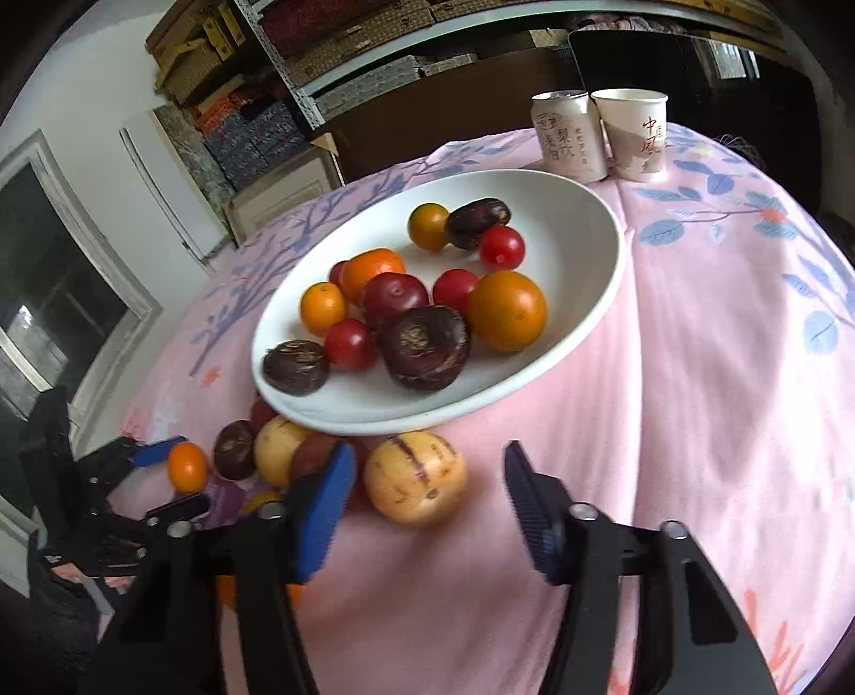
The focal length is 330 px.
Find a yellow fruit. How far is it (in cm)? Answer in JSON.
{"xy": [417, 476], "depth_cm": 10.7}
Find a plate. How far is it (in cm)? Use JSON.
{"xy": [604, 298], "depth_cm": 12.1}
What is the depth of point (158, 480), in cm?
22.9
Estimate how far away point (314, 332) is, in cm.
21.0
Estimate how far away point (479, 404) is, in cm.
11.5
